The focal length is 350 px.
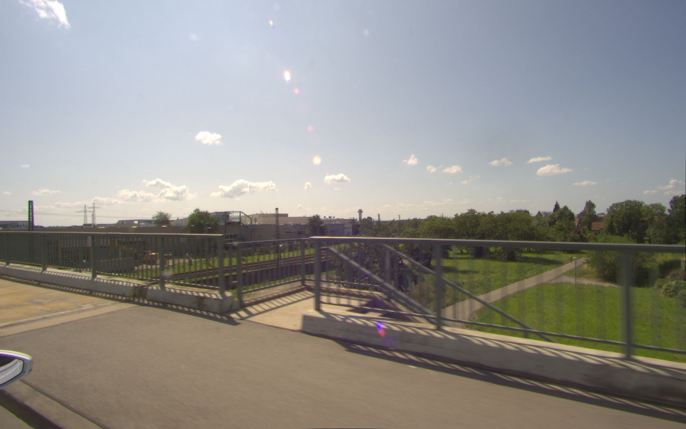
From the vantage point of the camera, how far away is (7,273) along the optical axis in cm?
954

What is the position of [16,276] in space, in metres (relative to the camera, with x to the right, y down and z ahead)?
(-8.40, 1.37, 9.03)

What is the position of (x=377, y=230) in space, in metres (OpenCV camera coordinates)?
(3.40, 0.92, 34.73)

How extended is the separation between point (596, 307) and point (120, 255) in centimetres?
4373

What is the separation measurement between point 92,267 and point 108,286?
113 centimetres

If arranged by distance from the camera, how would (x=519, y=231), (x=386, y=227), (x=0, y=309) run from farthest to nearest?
(x=519, y=231) → (x=386, y=227) → (x=0, y=309)

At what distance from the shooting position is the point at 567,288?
156 ft

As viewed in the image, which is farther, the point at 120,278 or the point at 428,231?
the point at 428,231

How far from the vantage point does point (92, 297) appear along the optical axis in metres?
6.32

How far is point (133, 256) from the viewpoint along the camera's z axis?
21.7ft

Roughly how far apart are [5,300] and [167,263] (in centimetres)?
318

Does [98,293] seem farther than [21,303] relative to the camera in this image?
Yes

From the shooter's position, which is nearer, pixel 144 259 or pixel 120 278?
pixel 144 259

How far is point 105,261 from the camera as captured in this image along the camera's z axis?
285 inches

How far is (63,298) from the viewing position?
20.9 ft

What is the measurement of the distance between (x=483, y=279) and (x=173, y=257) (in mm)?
53742

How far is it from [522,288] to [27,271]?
52.1 metres

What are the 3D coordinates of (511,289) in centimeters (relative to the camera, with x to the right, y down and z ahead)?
(2316, 900, 4834)

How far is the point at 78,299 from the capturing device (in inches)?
247

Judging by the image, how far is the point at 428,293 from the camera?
1559 inches

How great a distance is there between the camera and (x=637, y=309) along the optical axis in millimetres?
35738

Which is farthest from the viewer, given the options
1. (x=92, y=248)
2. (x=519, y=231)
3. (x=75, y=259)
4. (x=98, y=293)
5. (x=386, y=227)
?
(x=519, y=231)

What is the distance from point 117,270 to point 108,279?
239 mm
